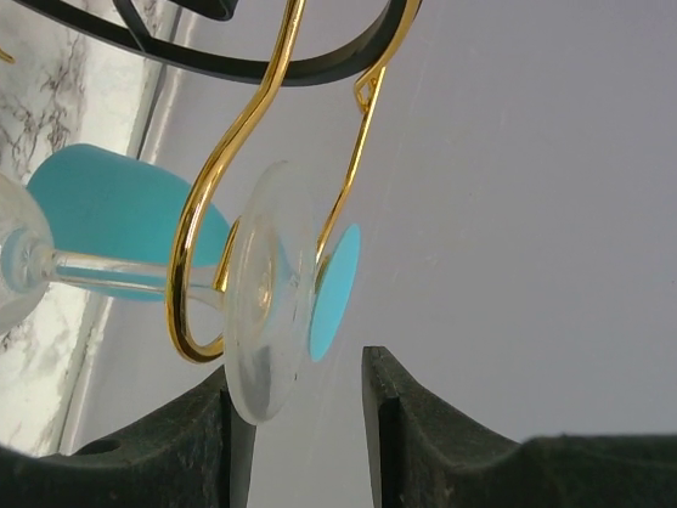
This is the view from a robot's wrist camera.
From the fingertips, the distance to the marble located at <71, 90> comes to 13 in.
